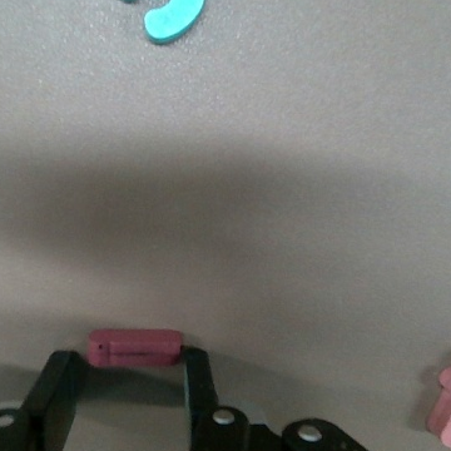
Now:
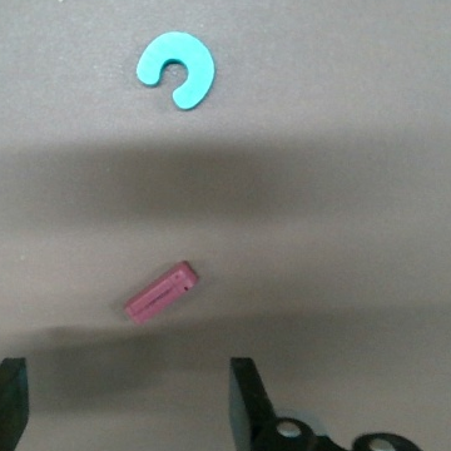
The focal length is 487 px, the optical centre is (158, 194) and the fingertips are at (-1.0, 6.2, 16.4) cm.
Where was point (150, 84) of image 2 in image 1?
out of view
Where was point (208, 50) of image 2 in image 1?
out of view
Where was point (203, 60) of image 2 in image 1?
out of view
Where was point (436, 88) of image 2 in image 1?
[439, 121]
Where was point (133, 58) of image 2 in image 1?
out of view
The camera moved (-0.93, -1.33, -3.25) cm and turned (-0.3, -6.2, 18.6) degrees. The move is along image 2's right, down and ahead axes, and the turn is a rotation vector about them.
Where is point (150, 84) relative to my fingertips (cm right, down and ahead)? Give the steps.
Same point in image 1: out of view, so can't triangulate
Depth ≈ 16.0 cm
Right of the camera = (x − centre x) × depth / focal length = (150 − 158) × 16.0 / 487 = -0.3 cm
Down from the camera = (y − centre y) × depth / focal length = (84 − 194) × 16.0 / 487 = -3.6 cm
From the fingertips = (right, down, depth) − fingertips = (-0.3, -3.6, 16.0) − (-1.0, 6.2, 16.4) = (0.7, -9.8, -0.4) cm
Is that point where the fingertips would close? no
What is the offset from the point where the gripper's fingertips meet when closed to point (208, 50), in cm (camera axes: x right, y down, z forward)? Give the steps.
Same point in image 1: out of view, so can't triangulate
Depth ≈ 15.8 cm
Right of the camera = (x − centre x) × depth / focal length = (208 − 158) × 15.8 / 487 = 1.6 cm
Down from the camera = (y − centre y) × depth / focal length = (50 − 194) × 15.8 / 487 = -4.7 cm
From the fingertips = (right, down, depth) − fingertips = (1.6, -4.7, 15.8) − (-1.0, 6.2, 16.4) = (2.6, -10.9, -0.6) cm
Is that point where the fingertips would close? no
